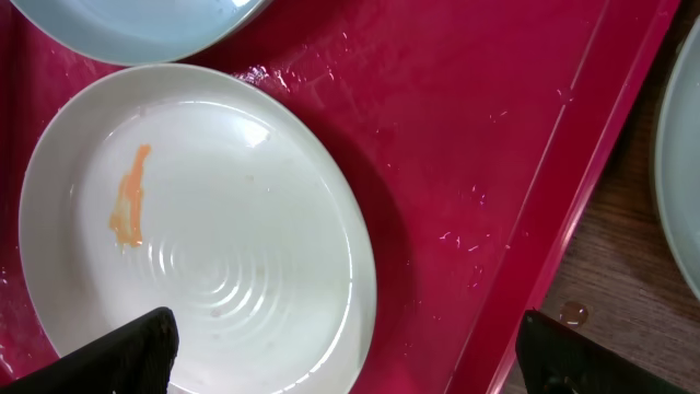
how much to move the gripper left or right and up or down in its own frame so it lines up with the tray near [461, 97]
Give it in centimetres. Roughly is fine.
To line the gripper up with the tray near [461, 97] in its own frame, it should move 5 cm to the right and 5 cm up.
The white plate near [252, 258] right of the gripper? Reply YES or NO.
NO
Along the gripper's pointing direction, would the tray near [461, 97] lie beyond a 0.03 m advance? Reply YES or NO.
YES
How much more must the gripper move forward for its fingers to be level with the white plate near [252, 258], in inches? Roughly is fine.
3 in along the approach axis.
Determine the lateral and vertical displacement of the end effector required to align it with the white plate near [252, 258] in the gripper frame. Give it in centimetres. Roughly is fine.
Move the gripper 5 cm to the left and 3 cm down.
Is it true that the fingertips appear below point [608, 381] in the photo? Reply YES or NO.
NO.
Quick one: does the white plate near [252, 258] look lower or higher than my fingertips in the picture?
In the picture, the white plate near [252, 258] appears higher than the fingertips.
